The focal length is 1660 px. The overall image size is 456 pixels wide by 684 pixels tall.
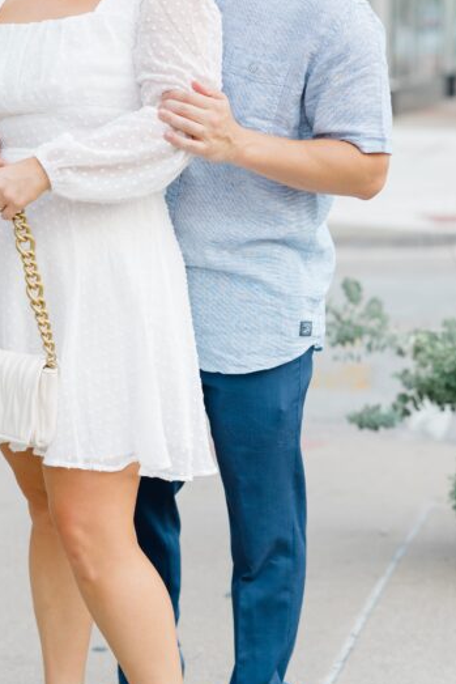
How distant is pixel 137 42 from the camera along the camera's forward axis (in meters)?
2.91

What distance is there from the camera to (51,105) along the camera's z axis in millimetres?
2943

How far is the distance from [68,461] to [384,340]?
2013 millimetres

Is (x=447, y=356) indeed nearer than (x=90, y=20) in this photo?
No

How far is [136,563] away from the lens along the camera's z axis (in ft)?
10.0

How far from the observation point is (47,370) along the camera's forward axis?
290 centimetres

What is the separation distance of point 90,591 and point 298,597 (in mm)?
511

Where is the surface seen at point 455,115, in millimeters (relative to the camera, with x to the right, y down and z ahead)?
(3855, -3833, 28150)

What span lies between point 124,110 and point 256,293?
451mm

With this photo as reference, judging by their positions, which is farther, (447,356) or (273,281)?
(447,356)

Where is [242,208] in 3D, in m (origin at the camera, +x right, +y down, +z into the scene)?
(0.03, -0.25, 3.15)

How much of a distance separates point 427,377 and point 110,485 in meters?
1.89

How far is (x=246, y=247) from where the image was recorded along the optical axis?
3.17 m

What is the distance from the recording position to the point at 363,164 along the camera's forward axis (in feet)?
10.0

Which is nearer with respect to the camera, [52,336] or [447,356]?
[52,336]

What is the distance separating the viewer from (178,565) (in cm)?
351

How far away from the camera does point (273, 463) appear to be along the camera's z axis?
10.6 ft

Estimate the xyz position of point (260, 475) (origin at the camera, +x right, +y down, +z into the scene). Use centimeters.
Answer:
(6, 26, 323)

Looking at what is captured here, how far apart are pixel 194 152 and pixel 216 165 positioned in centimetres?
28

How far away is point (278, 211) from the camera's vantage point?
3.17 m

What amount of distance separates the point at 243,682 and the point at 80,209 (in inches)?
39.8
